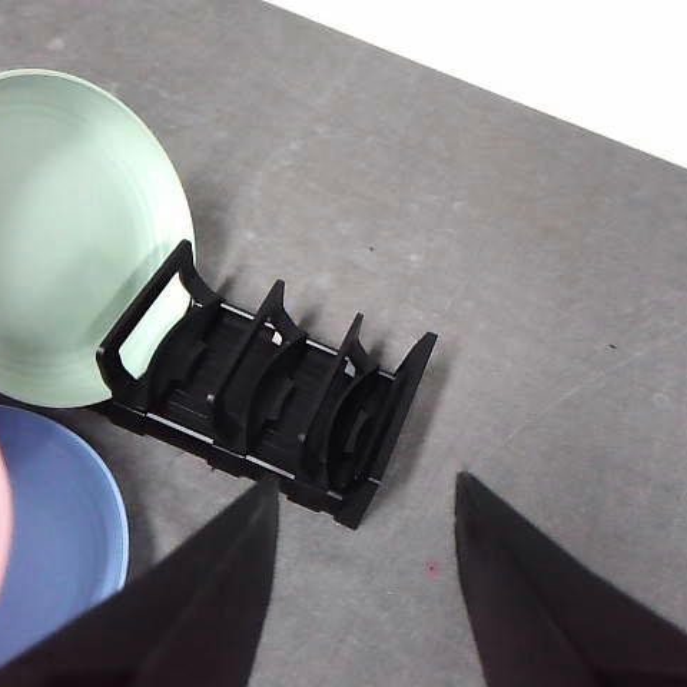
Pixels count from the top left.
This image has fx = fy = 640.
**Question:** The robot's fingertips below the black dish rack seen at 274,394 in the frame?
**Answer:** Yes.

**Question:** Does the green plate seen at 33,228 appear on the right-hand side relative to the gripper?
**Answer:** no

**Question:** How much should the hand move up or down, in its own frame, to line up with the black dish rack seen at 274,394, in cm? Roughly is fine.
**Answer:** It's 13 centimetres down in the gripper's frame.

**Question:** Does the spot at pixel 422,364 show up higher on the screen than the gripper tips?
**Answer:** Yes.

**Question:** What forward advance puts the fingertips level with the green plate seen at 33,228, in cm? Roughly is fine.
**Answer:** Close to 29 centimetres.

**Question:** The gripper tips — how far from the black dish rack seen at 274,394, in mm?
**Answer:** My estimate: 339 millimetres.

